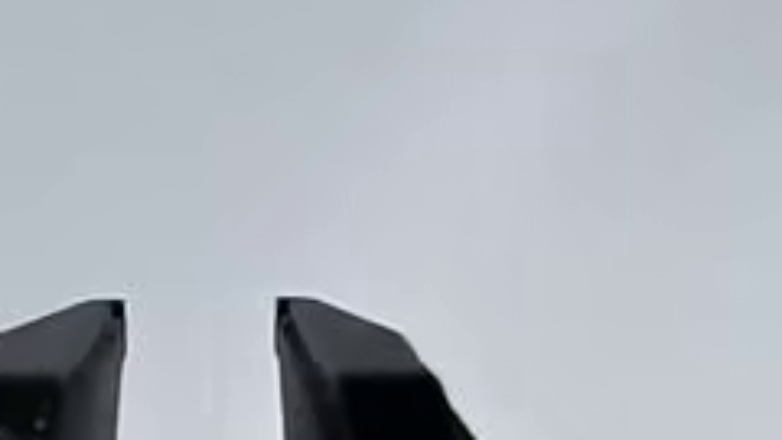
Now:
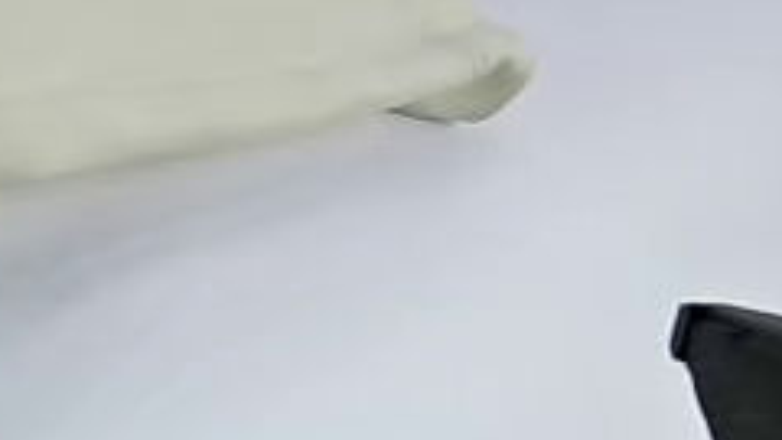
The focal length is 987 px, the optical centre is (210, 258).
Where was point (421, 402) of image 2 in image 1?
out of view
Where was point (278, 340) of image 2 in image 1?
out of view
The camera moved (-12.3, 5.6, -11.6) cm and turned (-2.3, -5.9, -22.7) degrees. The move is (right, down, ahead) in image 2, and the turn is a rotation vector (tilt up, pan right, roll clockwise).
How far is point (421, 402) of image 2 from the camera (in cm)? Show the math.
In image 1: out of view, so can't triangulate
Depth by eye ≈ 20.9 cm
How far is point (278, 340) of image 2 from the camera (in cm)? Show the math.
In image 1: out of view, so can't triangulate
Depth by eye ≈ 19.7 cm
